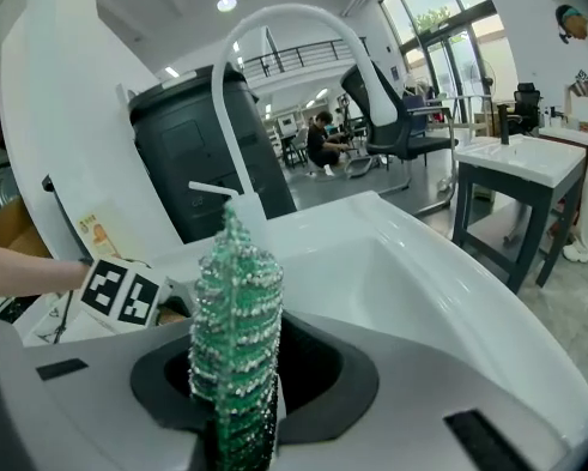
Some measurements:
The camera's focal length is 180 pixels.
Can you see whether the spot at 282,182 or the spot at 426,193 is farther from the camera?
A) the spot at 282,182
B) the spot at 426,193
B) the spot at 426,193

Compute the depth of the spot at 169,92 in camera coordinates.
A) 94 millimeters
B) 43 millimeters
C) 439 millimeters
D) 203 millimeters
C) 439 millimeters

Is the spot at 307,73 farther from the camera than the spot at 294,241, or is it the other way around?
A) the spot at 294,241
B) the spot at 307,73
B) the spot at 307,73

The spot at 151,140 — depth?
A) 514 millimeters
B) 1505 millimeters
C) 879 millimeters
A) 514 millimeters

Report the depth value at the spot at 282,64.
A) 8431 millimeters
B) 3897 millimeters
B) 3897 millimeters

